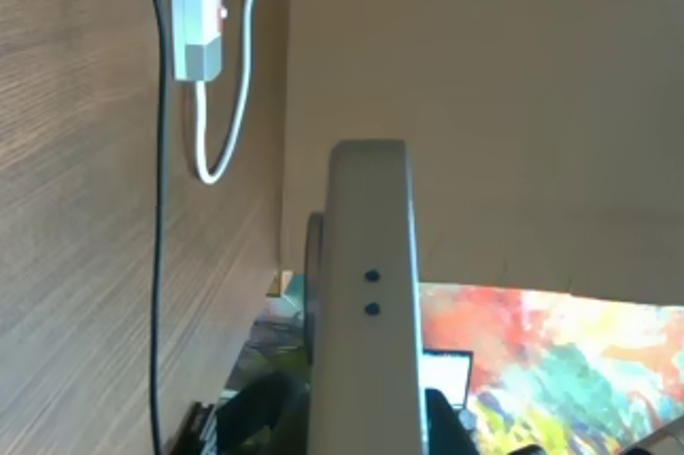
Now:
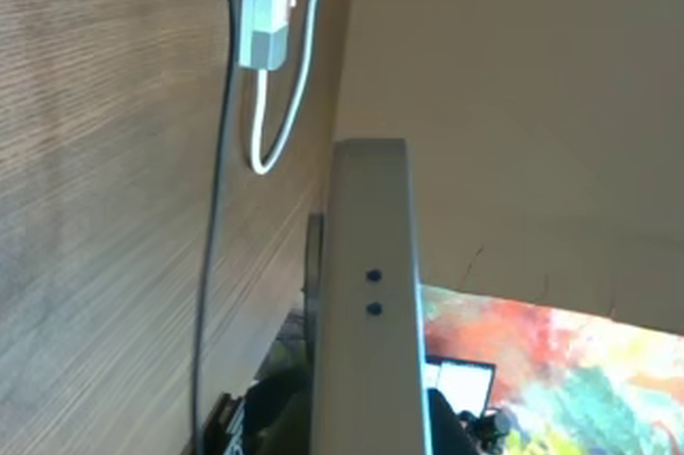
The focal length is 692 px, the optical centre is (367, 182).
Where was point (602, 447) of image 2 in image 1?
[583, 421]
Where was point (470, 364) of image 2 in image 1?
[448, 353]
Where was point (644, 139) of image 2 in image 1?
[584, 117]
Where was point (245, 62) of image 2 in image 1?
[181, 76]
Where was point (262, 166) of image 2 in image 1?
[210, 176]
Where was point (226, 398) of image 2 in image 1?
[197, 407]
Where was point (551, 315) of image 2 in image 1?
[522, 297]
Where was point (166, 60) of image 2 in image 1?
[98, 80]
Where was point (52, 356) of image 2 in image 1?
[7, 377]
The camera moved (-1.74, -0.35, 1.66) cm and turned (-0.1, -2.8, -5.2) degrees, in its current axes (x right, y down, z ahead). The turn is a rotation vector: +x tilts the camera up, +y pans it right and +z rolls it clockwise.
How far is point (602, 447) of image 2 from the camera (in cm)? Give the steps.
Match in image 1: (583, 421)
Lens distortion: small
With the camera's turn undone = (583, 421) rotated by (0.1, 2.8, 5.2) degrees = (597, 444)
Disparity in x = 597 - 602 = -5 px, too small to triangulate
Depth ≈ 289.1 cm
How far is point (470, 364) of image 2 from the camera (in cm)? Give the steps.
Match in image 1: (448, 353)
Lens distortion: small
With the camera's turn undone = (448, 353) rotated by (0.1, 2.8, 5.2) degrees = (466, 361)
Disparity in x = 466 - 470 = -4 px, too small to triangulate
Depth ≈ 277.7 cm
